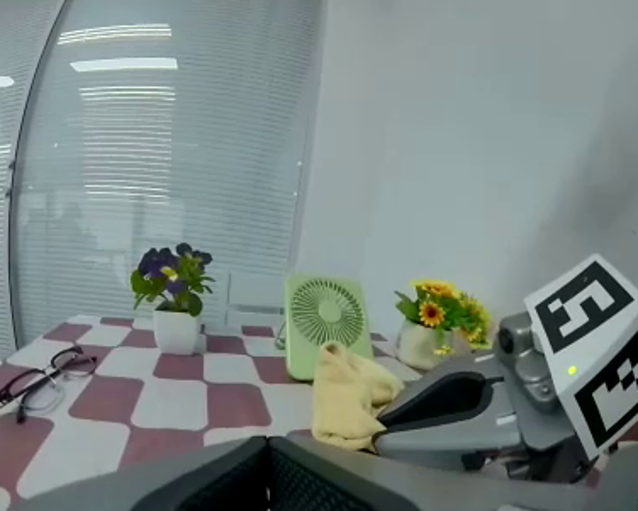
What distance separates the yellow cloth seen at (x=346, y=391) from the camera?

The distance between the lens and the yellow cloth seen at (x=346, y=391) is 18.3 centimeters.

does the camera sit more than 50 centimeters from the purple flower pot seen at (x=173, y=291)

No

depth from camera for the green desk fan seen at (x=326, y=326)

The green desk fan seen at (x=326, y=326) appears at a camera distance of 35.4 centimeters.

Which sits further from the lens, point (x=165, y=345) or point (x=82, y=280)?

Between point (x=82, y=280) and point (x=165, y=345), the greater distance from the camera belongs to point (x=82, y=280).

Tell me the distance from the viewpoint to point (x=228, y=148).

Point (x=228, y=148) has a depth from the camera of 83.9 centimeters.

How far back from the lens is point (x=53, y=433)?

Along the camera's viewing axis, point (x=53, y=433) is 10.2 centimeters out.

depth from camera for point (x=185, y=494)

By my estimate, point (x=185, y=494) is 4.2 centimeters from the camera.

